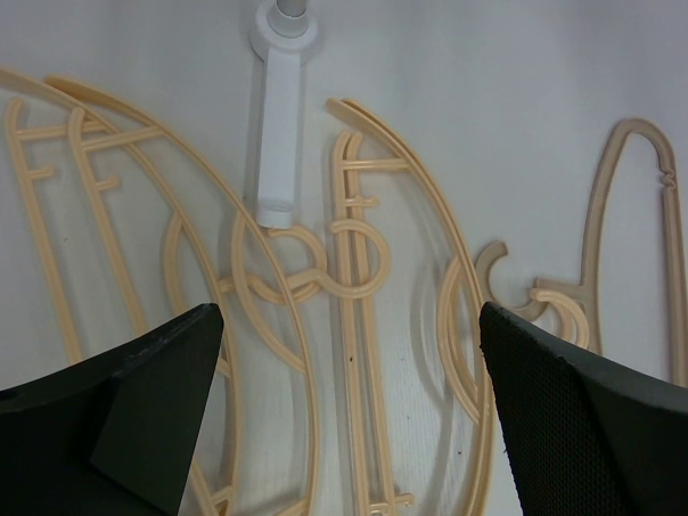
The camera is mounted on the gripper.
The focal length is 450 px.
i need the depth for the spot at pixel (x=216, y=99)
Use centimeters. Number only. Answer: 37.5
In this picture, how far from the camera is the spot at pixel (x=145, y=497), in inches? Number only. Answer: 3.8
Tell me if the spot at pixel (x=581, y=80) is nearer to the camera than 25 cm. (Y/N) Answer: N
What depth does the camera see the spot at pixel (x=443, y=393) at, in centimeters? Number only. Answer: 36.9
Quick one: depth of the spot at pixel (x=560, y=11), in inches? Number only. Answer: 19.4
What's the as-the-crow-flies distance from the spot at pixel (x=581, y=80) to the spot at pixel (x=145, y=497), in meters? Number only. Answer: 0.545
